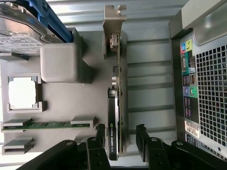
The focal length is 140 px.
The gpu located at (114, 116) sits 0.168 meters from the camera.
As for the surface at (17, 38) and the surface at (8, 53), the farther away is the surface at (8, 53).
From where the picture was taken, the surface at (114, 140) is about 0.170 meters away.
From where the picture was taken, the surface at (183, 67) is about 0.221 meters away.
The depth of the surface at (182, 42) is 0.224 meters.
Measured point to point, the surface at (183, 67) and the surface at (114, 140) are 0.155 meters apart.
Relative to the camera, the surface at (29, 53) sits at a depth of 0.220 meters.
